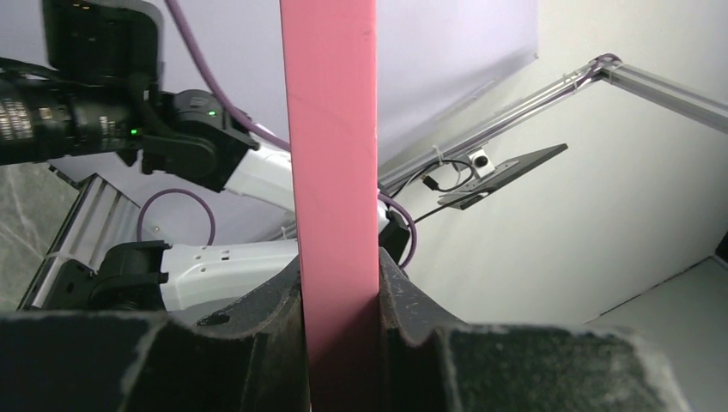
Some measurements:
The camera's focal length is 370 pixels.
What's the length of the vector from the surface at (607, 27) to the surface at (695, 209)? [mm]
1091

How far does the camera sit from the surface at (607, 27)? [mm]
801

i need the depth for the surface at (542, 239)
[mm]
1251

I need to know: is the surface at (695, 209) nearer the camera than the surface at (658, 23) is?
No

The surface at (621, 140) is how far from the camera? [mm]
1063

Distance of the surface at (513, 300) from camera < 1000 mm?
No

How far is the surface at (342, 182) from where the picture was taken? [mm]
91

